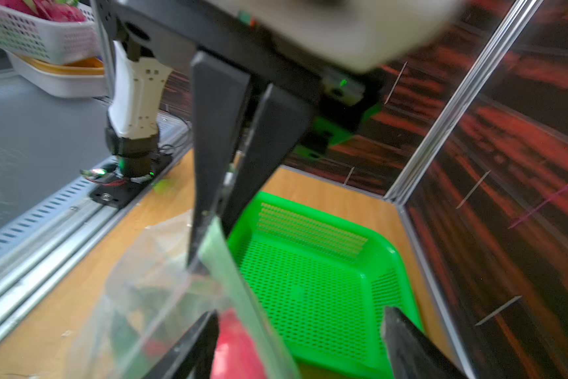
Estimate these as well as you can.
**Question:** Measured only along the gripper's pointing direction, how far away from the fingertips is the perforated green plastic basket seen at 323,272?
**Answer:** Approx. 30.8 cm

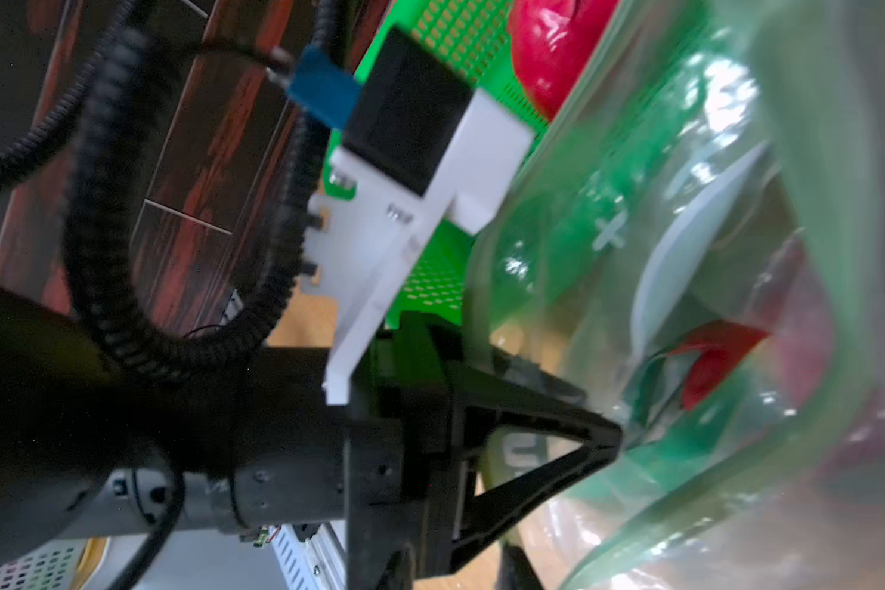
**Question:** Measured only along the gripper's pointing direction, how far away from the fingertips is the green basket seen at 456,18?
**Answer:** Approx. 33.2 cm

